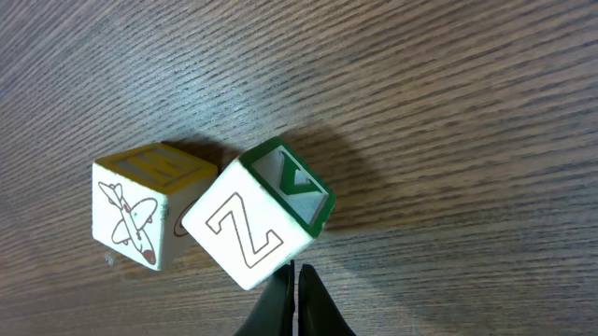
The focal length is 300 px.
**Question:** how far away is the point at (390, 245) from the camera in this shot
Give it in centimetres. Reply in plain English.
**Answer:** The z-distance from the camera to the point at (390, 245) is 10.3 centimeters.

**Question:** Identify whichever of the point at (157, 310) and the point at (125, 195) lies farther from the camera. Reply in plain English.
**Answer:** Between the point at (157, 310) and the point at (125, 195), the object deeper in the scene is the point at (157, 310).

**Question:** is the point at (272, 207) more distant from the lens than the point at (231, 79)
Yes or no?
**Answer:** no

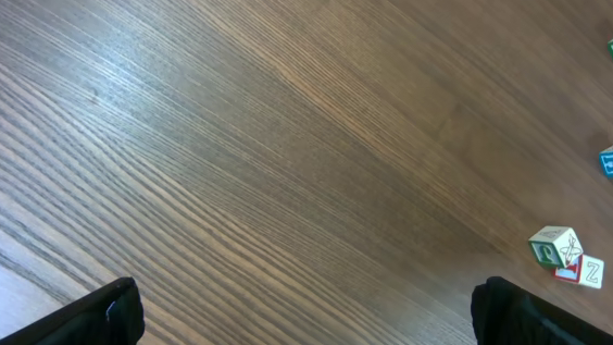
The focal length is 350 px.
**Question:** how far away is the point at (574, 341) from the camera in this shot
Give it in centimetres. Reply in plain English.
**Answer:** The z-distance from the camera to the point at (574, 341) is 6.2 centimeters.

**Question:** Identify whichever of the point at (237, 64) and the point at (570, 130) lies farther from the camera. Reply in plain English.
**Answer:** Between the point at (237, 64) and the point at (570, 130), the object deeper in the scene is the point at (570, 130).

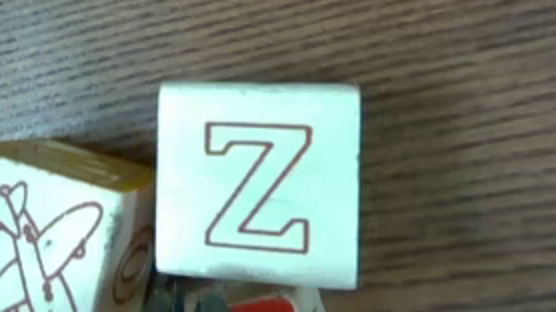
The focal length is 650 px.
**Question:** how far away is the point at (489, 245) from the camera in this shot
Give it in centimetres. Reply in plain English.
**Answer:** The z-distance from the camera to the point at (489, 245) is 12.4 centimeters.

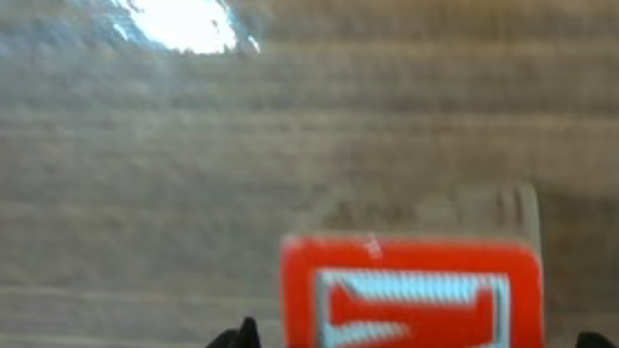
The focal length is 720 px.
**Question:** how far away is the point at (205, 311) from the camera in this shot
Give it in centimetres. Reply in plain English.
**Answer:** The z-distance from the camera to the point at (205, 311) is 12.5 centimeters.

